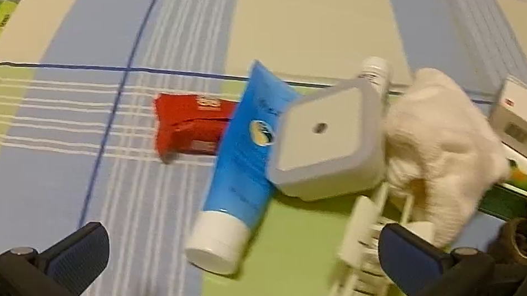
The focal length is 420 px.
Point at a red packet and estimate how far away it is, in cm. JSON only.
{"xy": [188, 128], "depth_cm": 24.4}
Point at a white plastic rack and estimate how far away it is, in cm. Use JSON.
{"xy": [367, 272], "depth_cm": 17.6}
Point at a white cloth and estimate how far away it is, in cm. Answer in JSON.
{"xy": [439, 144], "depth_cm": 18.7}
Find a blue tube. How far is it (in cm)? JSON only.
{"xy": [241, 161], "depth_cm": 23.1}
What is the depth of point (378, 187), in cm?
21.6
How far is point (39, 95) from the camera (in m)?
0.278
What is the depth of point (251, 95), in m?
0.262
